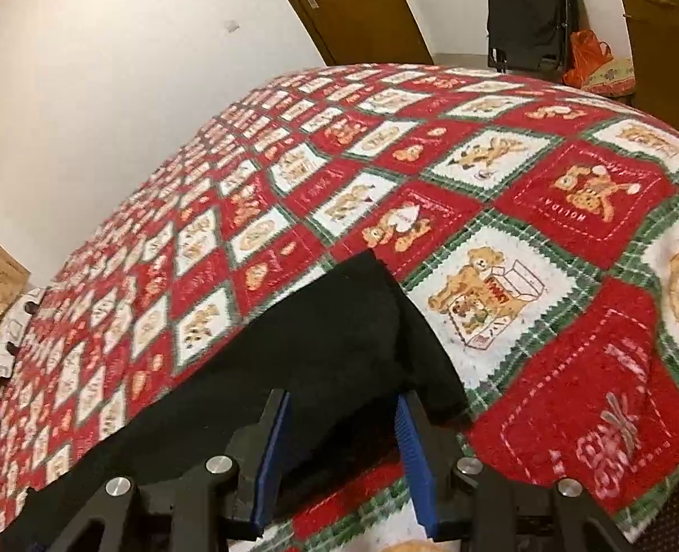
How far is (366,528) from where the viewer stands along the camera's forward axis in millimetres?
116

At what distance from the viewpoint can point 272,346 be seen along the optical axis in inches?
8.09

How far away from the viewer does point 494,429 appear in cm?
11.3

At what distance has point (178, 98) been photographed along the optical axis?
189.4 cm

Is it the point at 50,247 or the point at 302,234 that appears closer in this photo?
the point at 302,234

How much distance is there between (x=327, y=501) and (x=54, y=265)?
2611 millimetres

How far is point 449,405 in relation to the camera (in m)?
0.12

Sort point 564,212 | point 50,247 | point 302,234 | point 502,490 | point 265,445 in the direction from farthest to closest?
point 50,247 → point 302,234 → point 564,212 → point 265,445 → point 502,490

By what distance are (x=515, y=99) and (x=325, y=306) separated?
0.32m

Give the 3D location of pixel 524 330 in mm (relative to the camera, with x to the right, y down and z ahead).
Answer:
(79, 22, 132)

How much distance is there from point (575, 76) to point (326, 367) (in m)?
1.88

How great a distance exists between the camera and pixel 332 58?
218.1 centimetres

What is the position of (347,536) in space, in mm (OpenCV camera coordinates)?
(4, 111, 118)

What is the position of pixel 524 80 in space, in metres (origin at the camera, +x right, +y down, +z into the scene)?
(0.269, -0.295, 0.397)

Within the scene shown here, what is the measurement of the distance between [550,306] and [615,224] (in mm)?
61

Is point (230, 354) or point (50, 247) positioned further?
point (50, 247)

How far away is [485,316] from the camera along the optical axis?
0.15 metres

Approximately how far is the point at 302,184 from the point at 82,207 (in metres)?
2.25

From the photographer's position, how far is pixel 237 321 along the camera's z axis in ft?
0.96

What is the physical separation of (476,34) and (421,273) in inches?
105.48

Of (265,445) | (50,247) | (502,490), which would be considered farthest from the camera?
(50,247)

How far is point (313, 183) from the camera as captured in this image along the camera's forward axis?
427 mm

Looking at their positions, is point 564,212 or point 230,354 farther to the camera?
point 230,354
